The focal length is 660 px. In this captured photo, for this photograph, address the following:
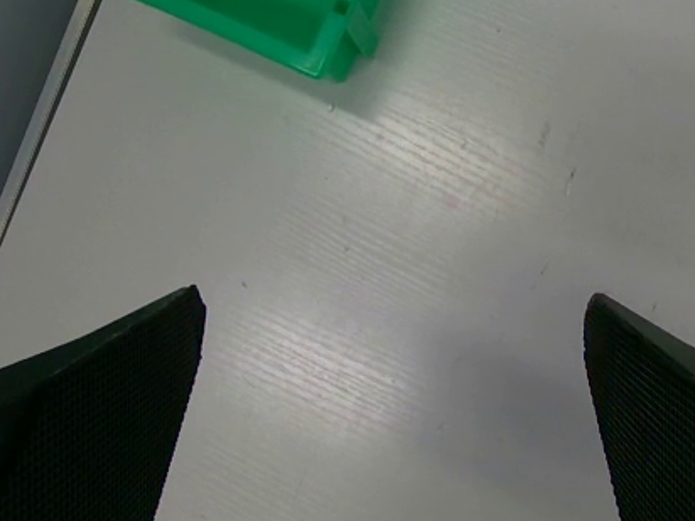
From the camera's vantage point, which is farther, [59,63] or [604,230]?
[59,63]

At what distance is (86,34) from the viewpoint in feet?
1.376

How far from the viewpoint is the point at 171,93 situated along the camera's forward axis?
1.324 ft

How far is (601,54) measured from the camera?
0.349m

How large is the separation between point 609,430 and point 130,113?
0.360 m

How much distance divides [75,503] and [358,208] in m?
0.292

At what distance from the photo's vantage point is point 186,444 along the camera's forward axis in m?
0.415

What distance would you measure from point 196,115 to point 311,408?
0.613 feet

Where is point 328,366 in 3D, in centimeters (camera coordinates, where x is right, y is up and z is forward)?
(-1.0, -6.1, 39.3)

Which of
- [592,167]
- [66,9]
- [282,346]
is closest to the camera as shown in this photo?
[592,167]

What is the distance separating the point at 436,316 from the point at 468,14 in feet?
0.568

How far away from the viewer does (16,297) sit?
1.421 feet

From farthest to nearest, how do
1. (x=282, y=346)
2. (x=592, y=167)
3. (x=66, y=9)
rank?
(x=66, y=9) > (x=282, y=346) > (x=592, y=167)

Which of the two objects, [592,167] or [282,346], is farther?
[282,346]

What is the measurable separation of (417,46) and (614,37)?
0.111 m

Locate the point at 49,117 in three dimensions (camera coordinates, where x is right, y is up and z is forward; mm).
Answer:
(-185, 90, 428)

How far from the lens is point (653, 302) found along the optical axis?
0.351 metres

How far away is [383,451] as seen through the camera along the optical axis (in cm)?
38.9

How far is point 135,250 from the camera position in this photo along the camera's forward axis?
414mm

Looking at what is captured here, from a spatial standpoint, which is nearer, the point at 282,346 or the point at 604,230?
the point at 604,230

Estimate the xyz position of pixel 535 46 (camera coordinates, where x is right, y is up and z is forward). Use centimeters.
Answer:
(10.6, 12.0, 35.6)

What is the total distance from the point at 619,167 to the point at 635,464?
27.5cm

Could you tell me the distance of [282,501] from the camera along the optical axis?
404 millimetres
